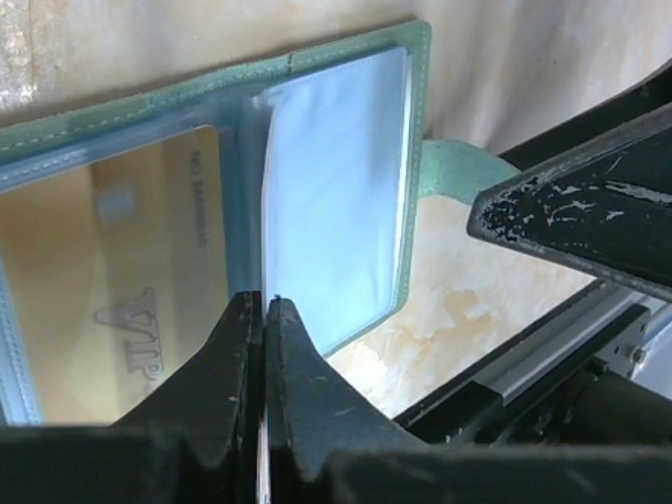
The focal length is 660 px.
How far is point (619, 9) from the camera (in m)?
0.286
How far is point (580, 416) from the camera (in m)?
0.384
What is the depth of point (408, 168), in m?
0.212
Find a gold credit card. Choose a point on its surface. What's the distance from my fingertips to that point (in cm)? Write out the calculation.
Where the fingertips would meet: pixel (261, 316), depth ≈ 14.9 cm
Gold credit card: pixel (110, 230), depth ≈ 15.1 cm
Forward = object depth - fingertip depth = 15.1 - 14.9 = 0.2 cm
Right of the fingertips ≈ -3.5 cm
Down from the fingertips ≈ -1.9 cm
Total distance = √(forward² + right² + down²) = √(0.2² + (-3.5)² + (-1.9)²) = 4.0 cm
